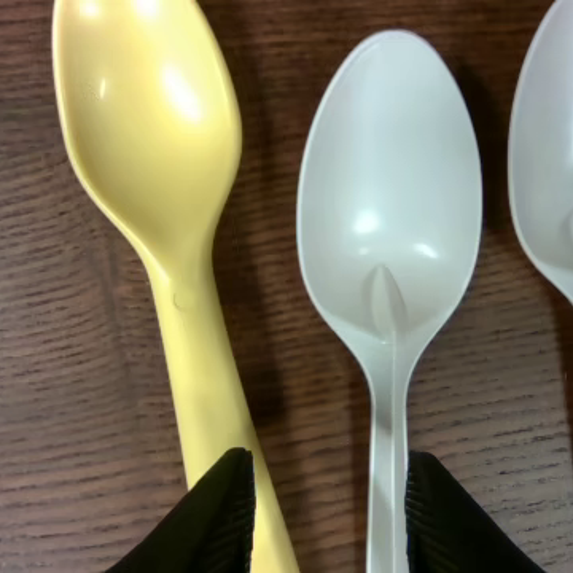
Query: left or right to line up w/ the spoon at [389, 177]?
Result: right
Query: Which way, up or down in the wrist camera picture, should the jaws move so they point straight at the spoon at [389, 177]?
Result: up
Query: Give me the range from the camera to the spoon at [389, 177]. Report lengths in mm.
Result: around 101 millimeters
